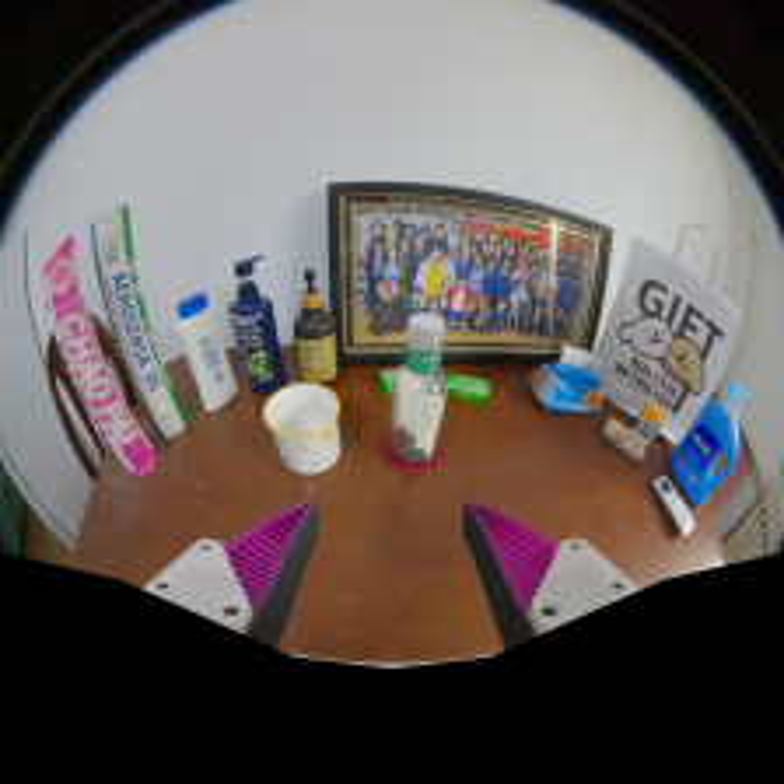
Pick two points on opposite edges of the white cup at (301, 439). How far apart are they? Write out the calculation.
Physical size ~ 12.1 cm
Edge pixels: (301, 383), (301, 474)
Apparent size = 474 - 383 = 91 px
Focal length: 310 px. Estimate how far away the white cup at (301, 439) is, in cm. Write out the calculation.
Depth = focal length * physical size / apparent size = 310 * 12.1 / 91 = 41.2 cm
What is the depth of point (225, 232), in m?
0.474
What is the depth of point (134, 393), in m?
0.480
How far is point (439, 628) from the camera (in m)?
0.242
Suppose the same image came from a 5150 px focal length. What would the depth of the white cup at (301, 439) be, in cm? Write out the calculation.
Depth = focal length * physical size / apparent size = 5150 * 12.1 / 91 = 684.8 cm
